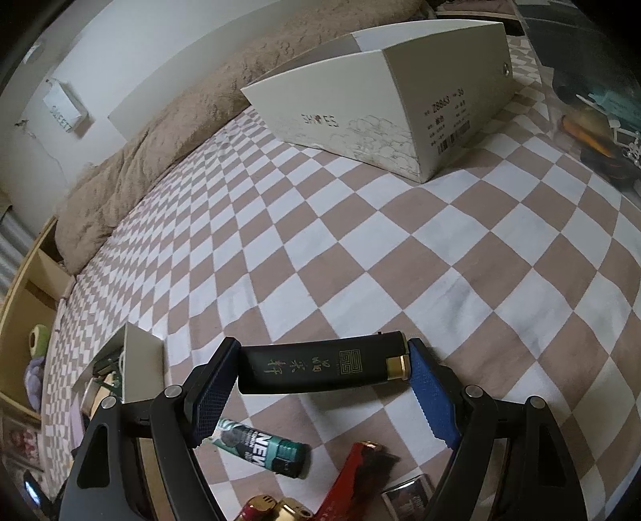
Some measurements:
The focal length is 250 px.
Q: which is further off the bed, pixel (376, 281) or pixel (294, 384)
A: Pixel (294, 384)
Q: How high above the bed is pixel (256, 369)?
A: 4.5 cm
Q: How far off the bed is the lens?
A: 13.0 cm
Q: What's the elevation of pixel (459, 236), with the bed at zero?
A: 0.0 cm
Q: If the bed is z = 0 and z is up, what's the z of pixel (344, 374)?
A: 2.9 cm
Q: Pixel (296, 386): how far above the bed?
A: 3.6 cm
